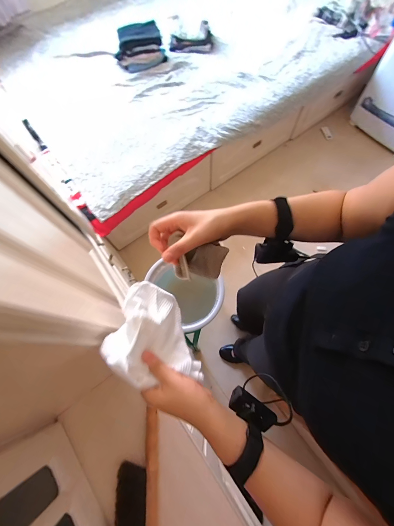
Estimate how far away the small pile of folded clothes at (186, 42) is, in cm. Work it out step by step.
Edge pixels: (170, 37), (213, 38)
Physical span ≈ 25.4 cm
Span in the image = sqrt((213 - 170)^2 + (38 - 37)^2) = 43 px
Focal length ≈ 230 px
Distance = focal length * physical span / span in the image = 230 * 25.4 / 43 = 135.9 cm
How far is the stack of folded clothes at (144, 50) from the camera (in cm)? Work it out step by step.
Edge pixels: (115, 56), (162, 42)
Physical span ≈ 27.5 cm
Span in the image = sqrt((162 - 115)^2 + (56 - 42)^2) = 49 px
Distance = focal length * physical span / span in the image = 230 * 27.5 / 49 = 129.1 cm
